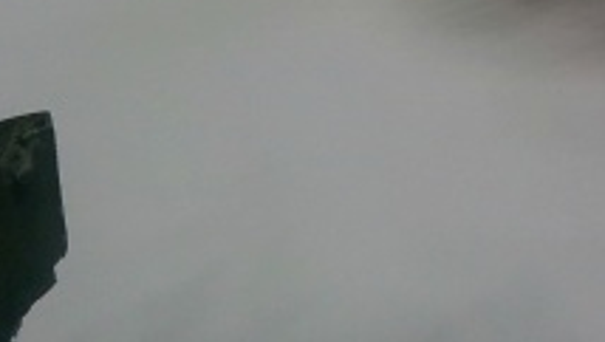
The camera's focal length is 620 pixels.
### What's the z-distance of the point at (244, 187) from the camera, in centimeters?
22.3 centimeters

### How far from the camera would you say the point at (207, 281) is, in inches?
7.7 inches

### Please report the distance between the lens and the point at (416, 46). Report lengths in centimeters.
28.2 centimeters

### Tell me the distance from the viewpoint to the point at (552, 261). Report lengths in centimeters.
19.9 centimeters

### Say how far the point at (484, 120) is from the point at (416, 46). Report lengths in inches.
2.2 inches

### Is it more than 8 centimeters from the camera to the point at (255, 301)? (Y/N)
Y

